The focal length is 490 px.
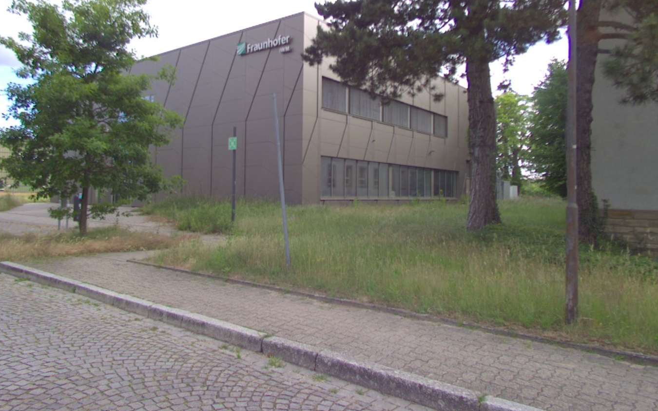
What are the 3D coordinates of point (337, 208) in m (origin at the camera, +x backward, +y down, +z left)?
(-23.07, 0.12, -0.35)

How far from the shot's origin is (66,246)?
10.0m

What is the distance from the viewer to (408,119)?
33122 millimetres

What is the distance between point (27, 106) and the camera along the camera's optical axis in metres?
11.0

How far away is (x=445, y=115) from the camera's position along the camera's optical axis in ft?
124

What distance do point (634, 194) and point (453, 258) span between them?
10.8 m

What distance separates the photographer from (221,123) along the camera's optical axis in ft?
87.9

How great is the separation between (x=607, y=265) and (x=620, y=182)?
9595mm

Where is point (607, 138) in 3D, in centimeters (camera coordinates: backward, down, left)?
(-1643, -212, -880)

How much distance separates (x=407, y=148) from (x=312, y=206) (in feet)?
40.4

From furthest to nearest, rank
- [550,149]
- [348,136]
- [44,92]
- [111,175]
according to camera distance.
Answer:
[550,149] > [348,136] > [111,175] > [44,92]

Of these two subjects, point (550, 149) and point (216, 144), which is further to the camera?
point (550, 149)

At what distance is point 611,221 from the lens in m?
16.4

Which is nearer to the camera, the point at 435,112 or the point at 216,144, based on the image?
the point at 216,144

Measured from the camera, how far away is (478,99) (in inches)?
618

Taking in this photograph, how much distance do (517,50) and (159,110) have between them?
32.8ft

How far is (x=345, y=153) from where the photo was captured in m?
26.7

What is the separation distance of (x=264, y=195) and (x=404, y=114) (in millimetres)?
12696

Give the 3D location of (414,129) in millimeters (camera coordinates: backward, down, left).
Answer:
(-34009, -5090, -5832)

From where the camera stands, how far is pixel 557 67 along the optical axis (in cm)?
4695

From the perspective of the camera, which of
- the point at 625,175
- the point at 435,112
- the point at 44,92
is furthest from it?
the point at 435,112

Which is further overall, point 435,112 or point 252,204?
point 435,112

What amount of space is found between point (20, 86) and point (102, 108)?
2.05 metres
